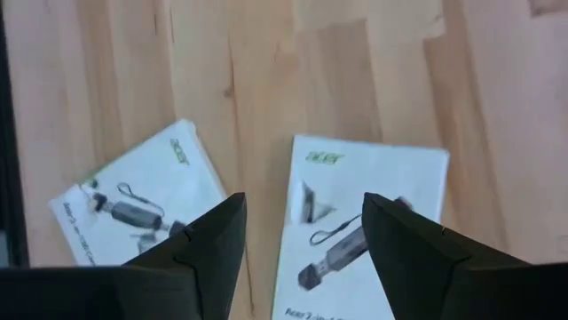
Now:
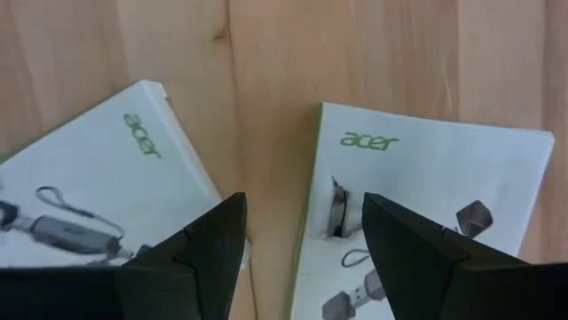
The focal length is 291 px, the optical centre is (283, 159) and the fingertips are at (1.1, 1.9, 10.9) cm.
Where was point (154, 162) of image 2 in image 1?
[185, 167]
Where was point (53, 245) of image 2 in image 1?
[123, 221]
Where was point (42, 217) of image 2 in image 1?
[119, 202]
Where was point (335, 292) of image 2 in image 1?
[306, 264]
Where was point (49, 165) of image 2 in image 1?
[126, 170]
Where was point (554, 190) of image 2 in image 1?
[457, 186]
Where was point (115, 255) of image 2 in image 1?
[158, 228]
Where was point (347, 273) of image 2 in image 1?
[314, 249]
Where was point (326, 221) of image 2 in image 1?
[299, 212]
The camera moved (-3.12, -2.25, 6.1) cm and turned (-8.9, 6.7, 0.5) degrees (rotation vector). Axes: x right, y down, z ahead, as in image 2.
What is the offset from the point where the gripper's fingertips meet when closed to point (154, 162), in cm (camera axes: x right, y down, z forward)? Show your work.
Same point in image 1: (185, 167)
Lens distortion: small
Without the rotation = (185, 167) rotated by (8.9, -6.7, -0.5) degrees = (144, 122)
Parallax in y = 122 - 162 = -40 px
Pixels from centre = 122 - 159 = -37 px
Depth = (focal length × move down - pixels from centre × move ahead) / parallax = (291 × (-2.25) - (-37) × 6.1) / (-40) = (-654.75 - (-225.7)) / (-40) = -429.05 / (-40) = 10.7 cm
Right of the camera = (x - centre x) × depth / focal length = (154 - 283) × 10.7 / 291 = -4.7 cm
Down from the camera = (y - centre y) × depth / focal length = (162 - 159) × 10.7 / 291 = 0.1 cm
From the fingertips = (right, down, depth) - fingertips = (-4.7, 0.1, 10.7) - (1.1, 1.9, 10.9) = (-5.8, -1.8, -0.2) cm
Between the fingers? no
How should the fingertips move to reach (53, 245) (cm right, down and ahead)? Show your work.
Same point in image 1: (123, 221)
Lens distortion: small
Without the rotation = (123, 221) rotated by (8.9, -6.7, -0.5) degrees = (80, 179)
Parallax in y = 179 - 245 = -66 px
Pixels from centre = 179 - 159 = 20 px
Depth = (focal length × move down - pixels from centre × move ahead) / parallax = (291 × (-2.25) - 20 × 6.1) / (-66) = (-654.75 - 122) / (-66) = -776.75 / (-66) = 11.8 cm
Right of the camera ≈ -9.5 cm
Down from the camera ≈ 3.5 cm
From the fingertips = (right, down, depth) - fingertips = (-9.5, 3.5, 11.8) - (1.1, 1.9, 10.9) = (-10.6, 1.6, 0.9) cm
Between the fingers? no
